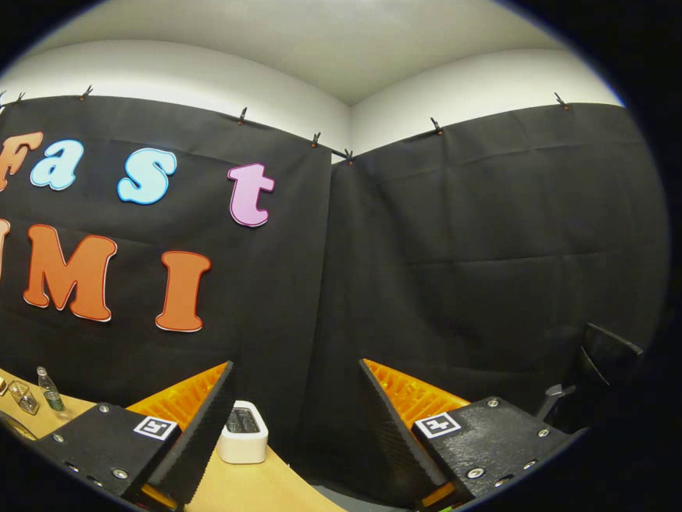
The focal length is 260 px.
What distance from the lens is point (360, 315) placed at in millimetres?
768

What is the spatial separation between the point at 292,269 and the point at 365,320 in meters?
0.307

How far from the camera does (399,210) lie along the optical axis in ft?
2.396

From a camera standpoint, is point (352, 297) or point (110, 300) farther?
point (352, 297)

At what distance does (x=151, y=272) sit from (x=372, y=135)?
4.324 feet

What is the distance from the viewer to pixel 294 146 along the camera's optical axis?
2.626ft

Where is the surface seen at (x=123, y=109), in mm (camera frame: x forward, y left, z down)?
(424, 674, -563)

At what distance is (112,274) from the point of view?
0.462 metres

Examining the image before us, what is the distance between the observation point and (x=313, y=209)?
0.856 m

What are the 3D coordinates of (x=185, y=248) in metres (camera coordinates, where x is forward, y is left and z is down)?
(0.595, 0.432, -0.025)

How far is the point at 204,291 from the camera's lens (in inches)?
24.87

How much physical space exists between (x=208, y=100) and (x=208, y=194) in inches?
31.16

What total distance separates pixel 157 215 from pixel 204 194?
0.511ft

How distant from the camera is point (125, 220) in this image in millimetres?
477

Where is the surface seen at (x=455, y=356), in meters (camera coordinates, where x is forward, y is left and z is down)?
(0.548, -0.310, 0.289)

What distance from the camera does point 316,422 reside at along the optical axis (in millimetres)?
771

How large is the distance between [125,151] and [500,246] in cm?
105.6

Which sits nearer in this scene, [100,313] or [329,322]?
[100,313]

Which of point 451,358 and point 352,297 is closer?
point 451,358

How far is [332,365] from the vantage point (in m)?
0.793

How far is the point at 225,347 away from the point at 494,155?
1022 mm
